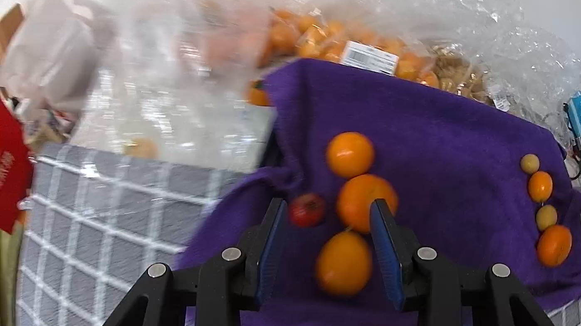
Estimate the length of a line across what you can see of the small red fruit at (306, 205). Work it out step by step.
True span ≈ 2.1 cm
Opposite edges: (305, 194), (309, 226)
Span in pixels = sqrt((309 - 305)^2 + (226 - 194)^2) = 32 px
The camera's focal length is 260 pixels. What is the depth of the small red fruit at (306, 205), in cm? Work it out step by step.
Depth = focal length * true span / span in pixels = 260 * 2.1 / 32 = 17.1 cm
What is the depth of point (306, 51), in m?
0.266
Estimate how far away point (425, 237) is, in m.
0.174
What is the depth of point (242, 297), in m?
0.062
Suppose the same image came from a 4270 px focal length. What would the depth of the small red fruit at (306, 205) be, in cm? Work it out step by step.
Depth = focal length * true span / span in pixels = 4270 * 2.1 / 32 = 280.2 cm
